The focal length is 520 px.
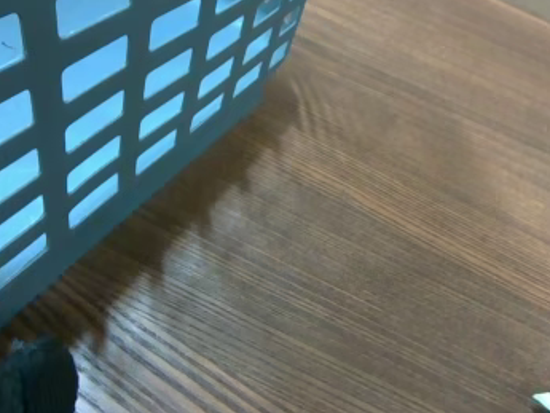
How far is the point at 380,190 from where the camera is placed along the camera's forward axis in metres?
0.318

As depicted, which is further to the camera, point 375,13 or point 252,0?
point 375,13

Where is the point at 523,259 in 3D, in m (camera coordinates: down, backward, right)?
(0.032, -0.298, 0.151)

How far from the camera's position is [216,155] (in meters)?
0.316

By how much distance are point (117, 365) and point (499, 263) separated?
0.211m

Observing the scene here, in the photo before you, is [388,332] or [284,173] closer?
[388,332]

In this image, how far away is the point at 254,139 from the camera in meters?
0.330

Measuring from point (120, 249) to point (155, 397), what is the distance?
7.6 centimetres

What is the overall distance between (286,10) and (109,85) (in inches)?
5.17

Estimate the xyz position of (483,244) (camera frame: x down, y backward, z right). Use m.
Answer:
(0.023, -0.301, 0.127)

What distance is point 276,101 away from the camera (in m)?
0.359

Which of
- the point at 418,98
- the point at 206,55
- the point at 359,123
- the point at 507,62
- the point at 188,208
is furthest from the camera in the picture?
the point at 507,62

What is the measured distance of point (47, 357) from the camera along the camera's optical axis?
9.1 centimetres

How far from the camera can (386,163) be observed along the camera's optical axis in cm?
33.5

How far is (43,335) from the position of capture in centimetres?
23.3

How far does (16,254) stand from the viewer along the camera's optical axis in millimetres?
190

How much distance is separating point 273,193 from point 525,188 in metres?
0.177

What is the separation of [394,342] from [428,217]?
89 millimetres

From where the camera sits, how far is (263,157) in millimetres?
322

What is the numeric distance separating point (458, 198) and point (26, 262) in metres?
0.242

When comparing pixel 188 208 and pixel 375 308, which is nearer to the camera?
pixel 375 308

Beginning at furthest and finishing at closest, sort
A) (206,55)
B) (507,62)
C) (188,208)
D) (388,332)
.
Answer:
(507,62) → (188,208) → (388,332) → (206,55)

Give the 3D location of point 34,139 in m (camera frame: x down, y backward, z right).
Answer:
(-0.019, -0.157, -0.068)
